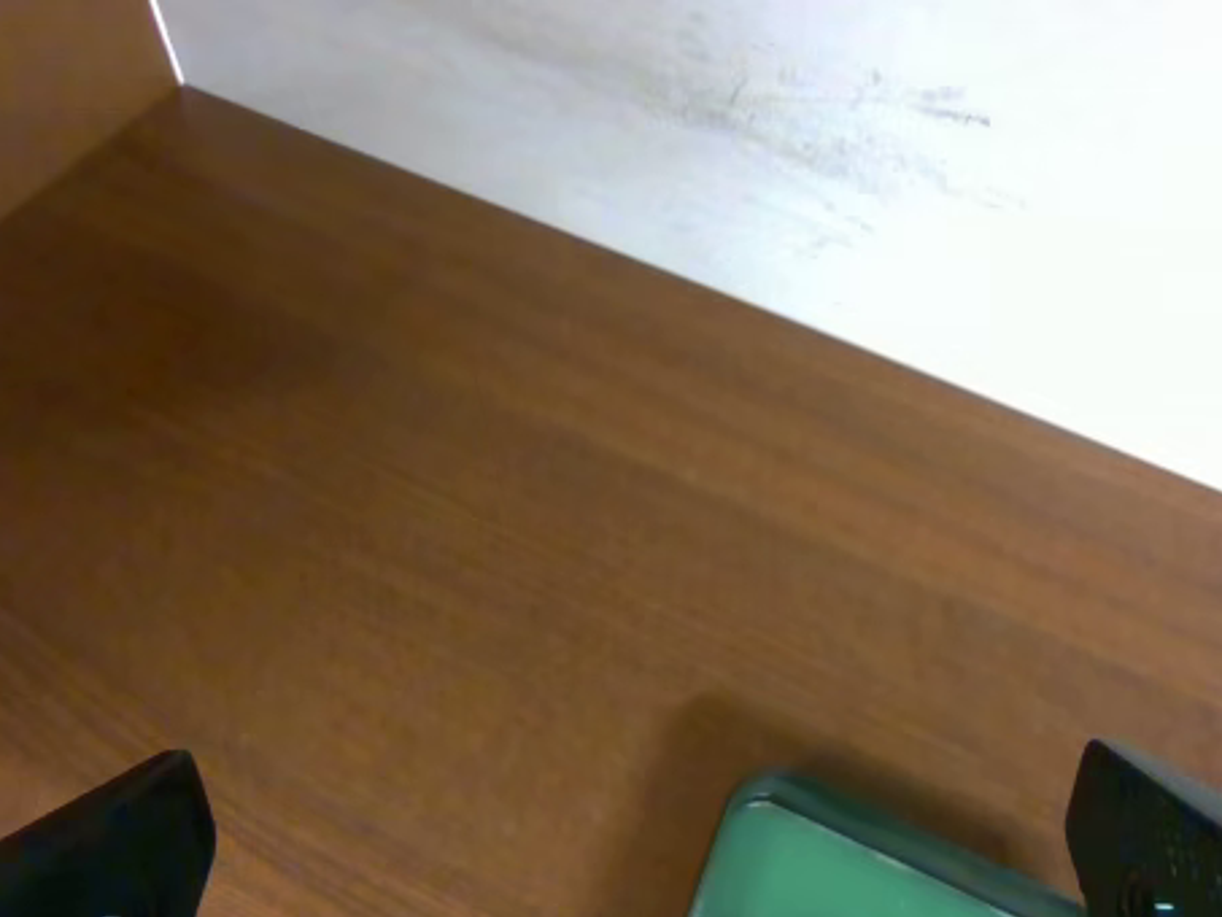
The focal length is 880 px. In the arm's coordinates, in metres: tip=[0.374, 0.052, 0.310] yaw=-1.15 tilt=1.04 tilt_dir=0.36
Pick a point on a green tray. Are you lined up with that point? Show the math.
Green tray: pixel (840, 891)
Spot straight below the gripper: below the picture
Gap right in the picture ≈ 0.121 m
Gap up in the picture ≈ 0.039 m
Picture right, in the arm's axes = (cos(yaw), sin(yaw)) = (cos(-1.15), sin(-1.15)) = (0.408, -0.913)
Picture up, in the arm's axes = (-sin(yaw), cos(yaw)) = (0.913, 0.408)
Move = gap right * picture right + gap up * picture up = 0.121 * (0.408, -0.913) + 0.039 * (0.913, 0.408) = (0.085, -0.095) m
New position = tip + move = (0.374, 0.052) + (0.085, -0.095) = (0.459, -0.043) m
Length of the move = sqrt(0.085^2 + (-0.095)^2) = 0.127 m
Lined up (within 0.02 m)? 0.127 >= 0.02, so no
